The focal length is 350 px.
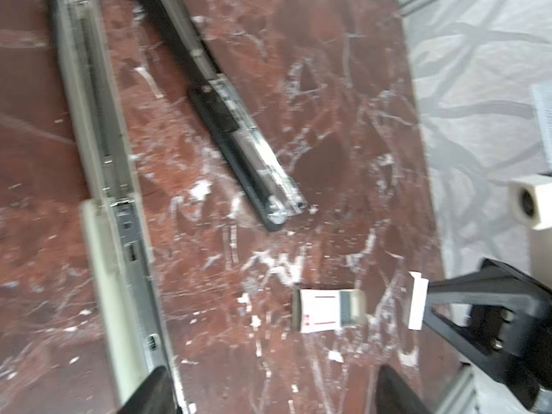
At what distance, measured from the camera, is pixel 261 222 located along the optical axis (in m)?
0.344

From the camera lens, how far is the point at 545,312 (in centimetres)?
23.8

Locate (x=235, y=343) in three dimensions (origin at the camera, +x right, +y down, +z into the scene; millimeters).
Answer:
(-35, 109, 304)

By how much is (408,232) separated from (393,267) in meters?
0.086

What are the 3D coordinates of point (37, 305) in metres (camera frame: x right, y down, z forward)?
(-0.140, 0.054, 0.205)

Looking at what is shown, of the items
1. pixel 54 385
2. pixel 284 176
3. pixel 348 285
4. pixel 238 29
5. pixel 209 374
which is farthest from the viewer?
pixel 348 285

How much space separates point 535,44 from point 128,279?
30.13 inches

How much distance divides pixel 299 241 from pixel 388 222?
0.728 feet

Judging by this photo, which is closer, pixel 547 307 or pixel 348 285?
pixel 547 307

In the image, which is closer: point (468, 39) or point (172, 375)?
point (172, 375)

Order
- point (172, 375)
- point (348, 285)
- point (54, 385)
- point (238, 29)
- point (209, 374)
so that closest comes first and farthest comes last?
point (54, 385) → point (172, 375) → point (209, 374) → point (238, 29) → point (348, 285)

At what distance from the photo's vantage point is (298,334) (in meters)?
0.364

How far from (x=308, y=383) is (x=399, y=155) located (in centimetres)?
39.9

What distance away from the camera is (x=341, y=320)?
1.331ft

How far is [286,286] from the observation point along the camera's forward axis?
359 millimetres

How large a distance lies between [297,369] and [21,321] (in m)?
0.246

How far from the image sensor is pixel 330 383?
39.1cm

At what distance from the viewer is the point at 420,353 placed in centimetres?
56.8

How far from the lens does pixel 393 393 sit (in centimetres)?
8.3

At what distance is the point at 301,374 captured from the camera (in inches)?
14.19

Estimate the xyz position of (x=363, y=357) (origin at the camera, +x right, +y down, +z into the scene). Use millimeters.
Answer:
(110, 176, 447)

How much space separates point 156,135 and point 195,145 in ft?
0.117

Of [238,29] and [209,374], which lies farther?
[238,29]
